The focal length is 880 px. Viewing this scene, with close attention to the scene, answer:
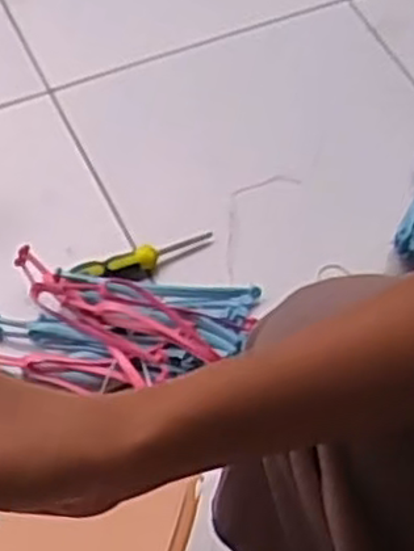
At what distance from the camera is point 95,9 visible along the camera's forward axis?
1.217m

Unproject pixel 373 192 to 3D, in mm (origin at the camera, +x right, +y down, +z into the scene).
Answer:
(212, -103, 1144)

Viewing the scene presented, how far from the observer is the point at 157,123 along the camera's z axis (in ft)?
3.548

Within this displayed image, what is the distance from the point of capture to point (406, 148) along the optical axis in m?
1.128

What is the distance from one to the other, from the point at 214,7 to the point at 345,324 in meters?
0.991

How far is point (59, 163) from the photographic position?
3.373ft

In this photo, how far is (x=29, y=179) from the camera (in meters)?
1.018

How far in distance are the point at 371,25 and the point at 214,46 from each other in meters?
0.191

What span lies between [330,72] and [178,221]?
0.251m

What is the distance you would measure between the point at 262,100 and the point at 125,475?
32.85 inches

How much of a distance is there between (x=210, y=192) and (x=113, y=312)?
1.095 ft

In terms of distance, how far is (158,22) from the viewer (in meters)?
1.258

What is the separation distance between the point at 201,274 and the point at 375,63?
38.5 centimetres

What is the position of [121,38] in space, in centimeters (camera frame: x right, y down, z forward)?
(-11.4, -31.1, 124.2)

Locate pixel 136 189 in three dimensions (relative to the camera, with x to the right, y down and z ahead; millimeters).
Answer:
(-85, -101, 1091)

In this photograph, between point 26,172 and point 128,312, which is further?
point 26,172

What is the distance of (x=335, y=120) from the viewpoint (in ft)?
3.631

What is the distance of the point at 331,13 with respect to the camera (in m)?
1.077

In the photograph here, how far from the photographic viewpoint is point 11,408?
0.293 metres

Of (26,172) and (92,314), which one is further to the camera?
(26,172)
